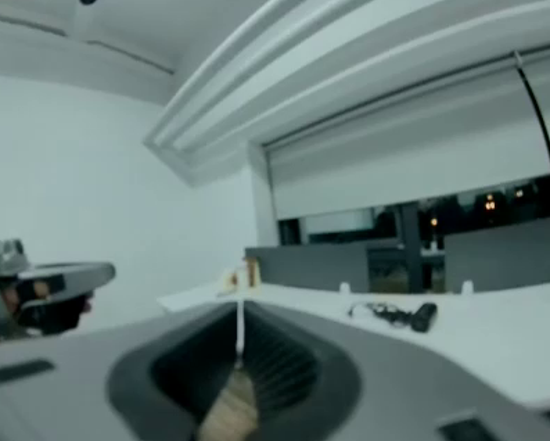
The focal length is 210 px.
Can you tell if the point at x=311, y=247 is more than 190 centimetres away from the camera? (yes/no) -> No.
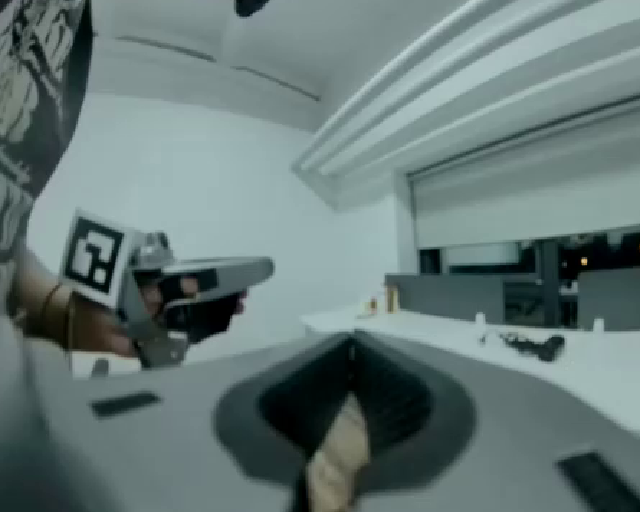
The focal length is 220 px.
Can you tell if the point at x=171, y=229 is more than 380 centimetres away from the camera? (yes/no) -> No.
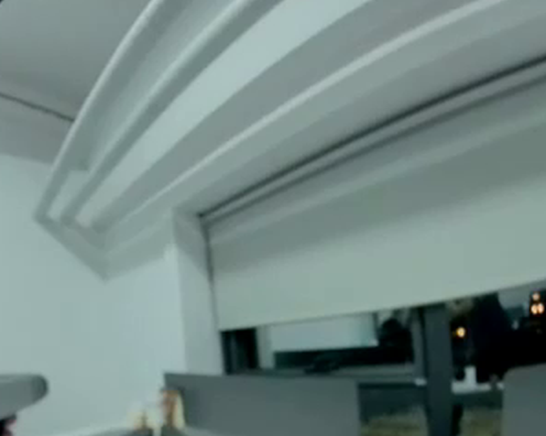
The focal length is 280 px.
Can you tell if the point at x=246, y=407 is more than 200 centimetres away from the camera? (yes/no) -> No.
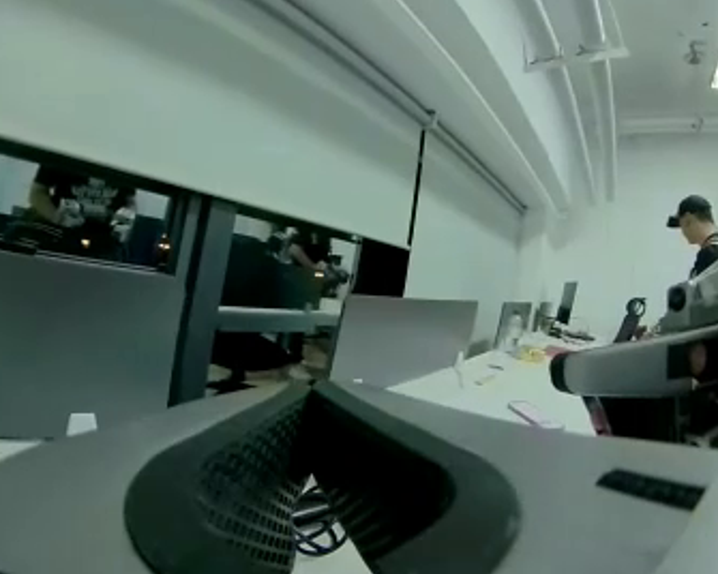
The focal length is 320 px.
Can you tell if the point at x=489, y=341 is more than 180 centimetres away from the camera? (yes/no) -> Yes.
